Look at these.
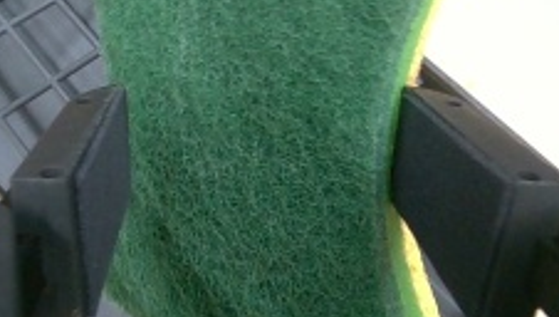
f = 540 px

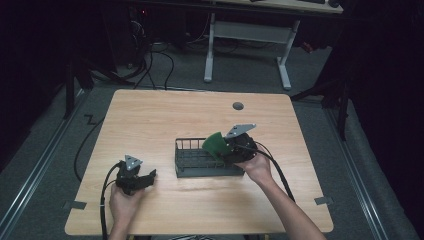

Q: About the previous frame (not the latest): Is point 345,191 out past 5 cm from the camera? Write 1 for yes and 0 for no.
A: 1
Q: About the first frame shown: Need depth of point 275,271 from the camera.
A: approx. 9.8 cm
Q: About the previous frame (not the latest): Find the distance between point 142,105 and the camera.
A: approx. 10.3 cm
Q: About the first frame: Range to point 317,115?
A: approx. 9.4 cm
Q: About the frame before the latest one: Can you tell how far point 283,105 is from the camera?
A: approx. 9.5 cm
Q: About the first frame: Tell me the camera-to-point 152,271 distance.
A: approx. 10.8 cm
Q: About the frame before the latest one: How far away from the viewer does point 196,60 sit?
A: approx. 9.8 cm
